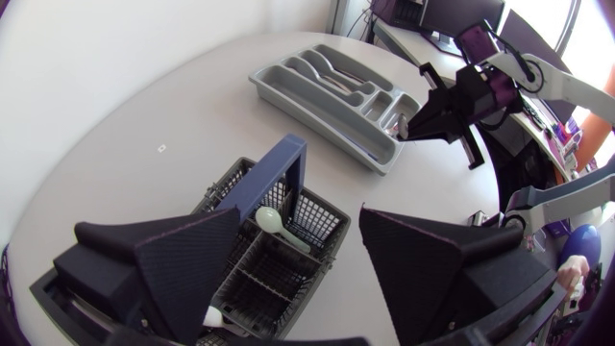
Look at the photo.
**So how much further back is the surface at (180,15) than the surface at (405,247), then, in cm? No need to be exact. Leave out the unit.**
41

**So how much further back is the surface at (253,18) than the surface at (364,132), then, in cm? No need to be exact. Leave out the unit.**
27

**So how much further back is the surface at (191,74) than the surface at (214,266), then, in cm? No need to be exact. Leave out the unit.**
48

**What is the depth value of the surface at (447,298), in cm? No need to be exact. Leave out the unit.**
4

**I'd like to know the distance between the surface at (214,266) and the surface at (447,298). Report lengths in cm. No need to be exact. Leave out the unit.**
8

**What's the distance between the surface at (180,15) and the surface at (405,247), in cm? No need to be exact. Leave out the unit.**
72

